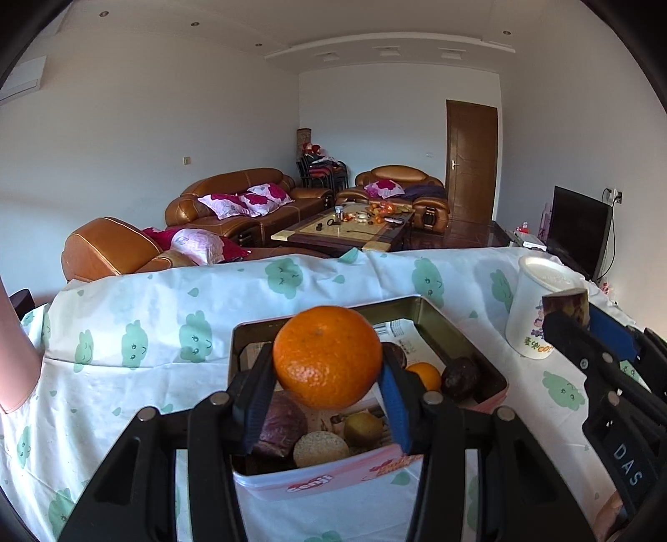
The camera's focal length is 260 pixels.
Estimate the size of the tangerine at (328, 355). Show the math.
True span ≈ 4.3 cm
Opposite edges: (293, 394), (363, 317)
Span in the image = √((363 - 293)² + (394 - 317)²) = 104 px
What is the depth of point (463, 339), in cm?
20.1
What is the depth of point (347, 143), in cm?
391.0
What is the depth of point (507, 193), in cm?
300.7
